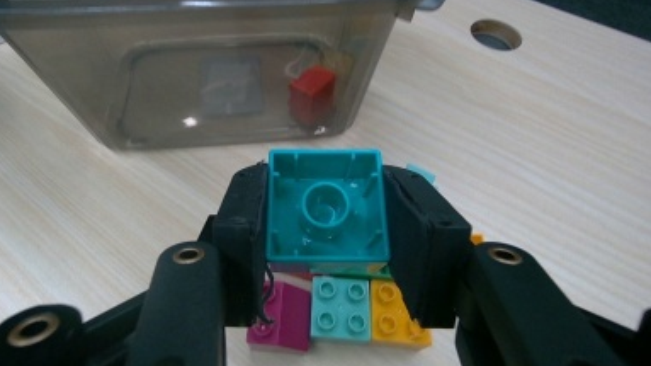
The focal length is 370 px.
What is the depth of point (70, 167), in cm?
26.5
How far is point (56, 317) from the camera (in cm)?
5.5
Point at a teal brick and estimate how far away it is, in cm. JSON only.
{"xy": [325, 205], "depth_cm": 9.4}
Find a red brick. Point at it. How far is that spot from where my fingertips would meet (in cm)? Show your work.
Where the fingertips would meet: at (322, 191), depth ~ 11.2 cm
Red brick: at (313, 94), depth ~ 23.6 cm
Ahead = object depth - fingertip depth = 23.6 - 11.2 = 12.4 cm
Right of the fingertips ~ 0.4 cm
Down from the fingertips ~ -5.4 cm
Straight-line distance = sqrt(ahead**2 + right**2 + down**2) = sqrt(12.4**2 + 0.4**2 + (-5.4)**2) = 13.5 cm
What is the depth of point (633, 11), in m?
1.497
